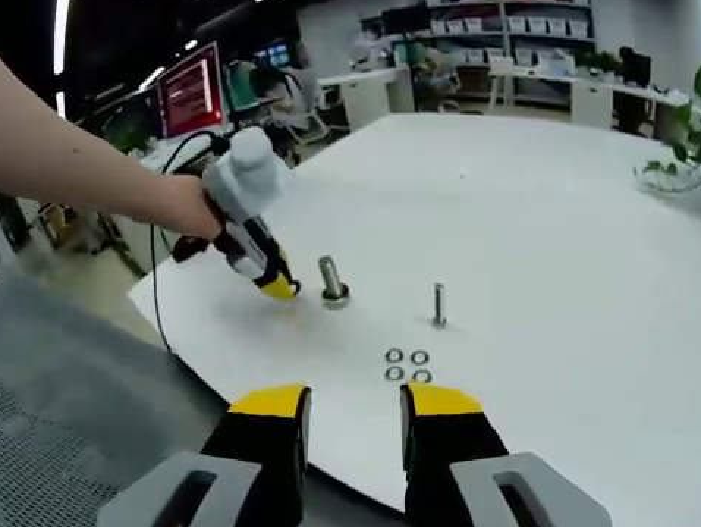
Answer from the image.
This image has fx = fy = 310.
The extra depth of the surface at (277, 122) over the surface at (244, 147) is 2181 millimetres.
The estimated depth of the surface at (519, 33) from the camera is 3368 millimetres.
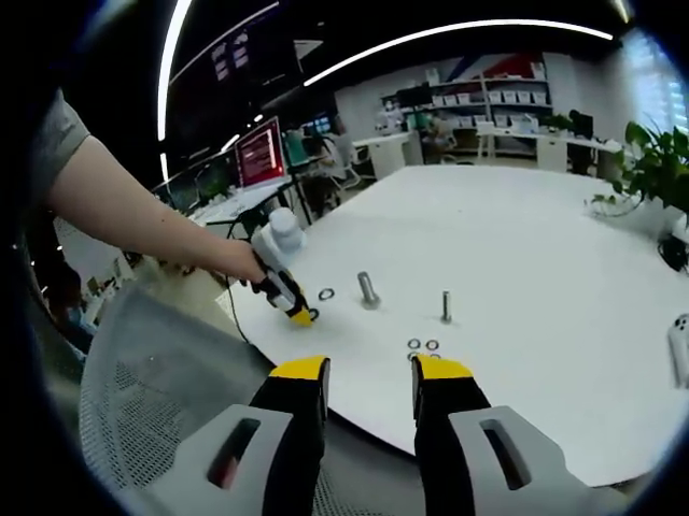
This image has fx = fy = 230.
The extra depth of the surface at (329, 175) over the surface at (361, 296) is 2147 millimetres.
The estimated depth of the surface at (359, 98) from the camera is 5029 millimetres.
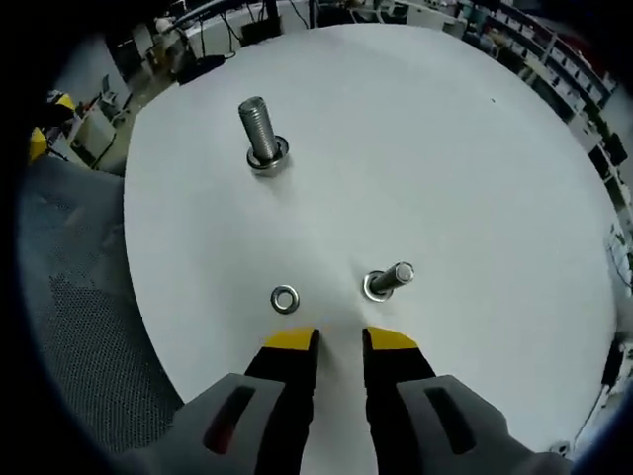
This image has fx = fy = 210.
The estimated depth of the surface at (235, 205) from the camera is 158 millimetres.
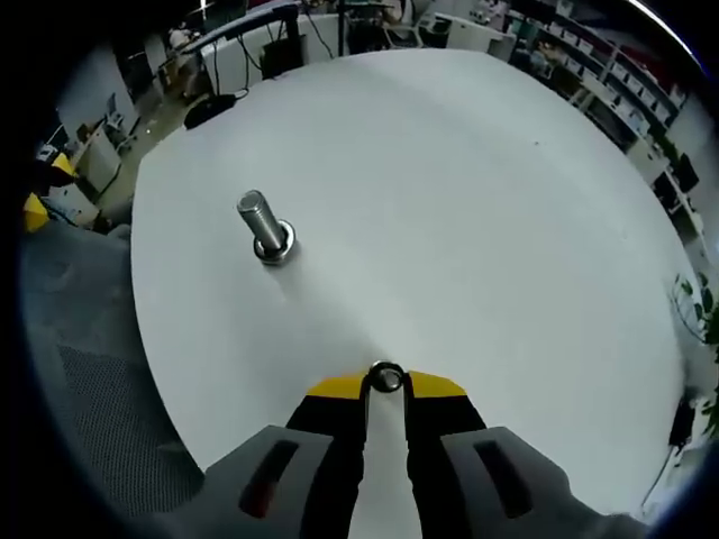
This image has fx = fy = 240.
The estimated depth of the surface at (385, 66) from the camera is 381 millimetres.
